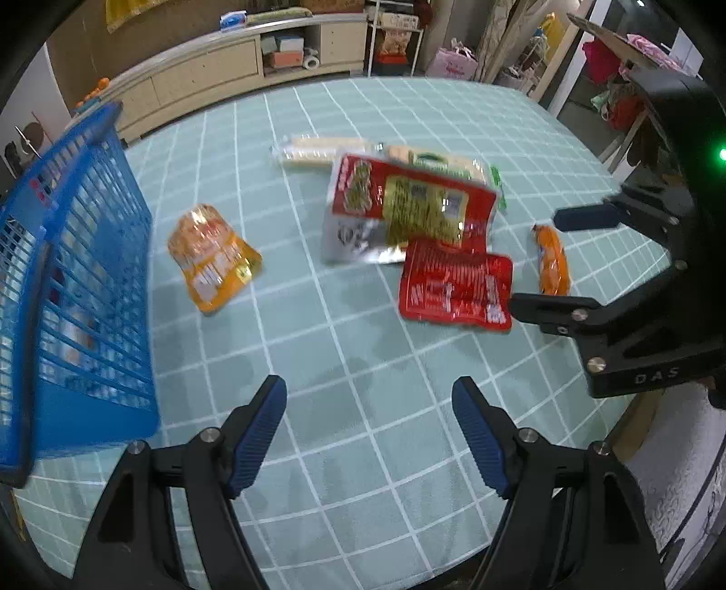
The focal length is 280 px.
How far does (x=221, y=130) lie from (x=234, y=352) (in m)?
0.280

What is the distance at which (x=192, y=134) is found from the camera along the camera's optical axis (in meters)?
0.254

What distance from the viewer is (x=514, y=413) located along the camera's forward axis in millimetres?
160

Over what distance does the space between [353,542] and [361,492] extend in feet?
0.117

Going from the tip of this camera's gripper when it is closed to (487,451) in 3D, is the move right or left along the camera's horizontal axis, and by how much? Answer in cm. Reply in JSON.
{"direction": "right", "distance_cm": 3.9}

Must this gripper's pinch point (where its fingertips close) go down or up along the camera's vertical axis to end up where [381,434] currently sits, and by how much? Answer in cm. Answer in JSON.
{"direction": "down", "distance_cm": 4.1}

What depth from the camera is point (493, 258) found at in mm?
196

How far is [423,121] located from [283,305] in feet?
0.935

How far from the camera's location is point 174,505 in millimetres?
112

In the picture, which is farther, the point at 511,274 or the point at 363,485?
the point at 511,274

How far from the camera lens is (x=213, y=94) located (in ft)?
3.079

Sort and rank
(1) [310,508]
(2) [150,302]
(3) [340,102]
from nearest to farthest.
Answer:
1. (1) [310,508]
2. (2) [150,302]
3. (3) [340,102]

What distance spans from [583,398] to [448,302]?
0.144m

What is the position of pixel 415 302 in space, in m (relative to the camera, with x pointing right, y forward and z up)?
(0.032, 0.186, 0.002)

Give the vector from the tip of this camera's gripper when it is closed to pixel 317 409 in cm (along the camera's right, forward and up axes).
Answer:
(-2.9, 2.3, -2.7)

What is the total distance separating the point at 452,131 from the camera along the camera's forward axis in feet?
0.944

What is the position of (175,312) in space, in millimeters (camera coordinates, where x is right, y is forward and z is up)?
(-139, 166, -6)

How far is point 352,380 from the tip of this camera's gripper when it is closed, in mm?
35

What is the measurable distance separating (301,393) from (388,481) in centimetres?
7.4

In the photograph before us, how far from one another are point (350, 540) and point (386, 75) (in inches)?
72.41

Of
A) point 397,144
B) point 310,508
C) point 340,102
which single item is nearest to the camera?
point 310,508

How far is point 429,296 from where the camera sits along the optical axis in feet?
0.617

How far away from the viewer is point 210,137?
250 millimetres

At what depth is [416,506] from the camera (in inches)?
5.22

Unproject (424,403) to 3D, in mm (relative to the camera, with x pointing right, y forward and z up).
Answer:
(34, 160, -60)

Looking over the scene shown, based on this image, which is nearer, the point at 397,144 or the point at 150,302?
the point at 150,302
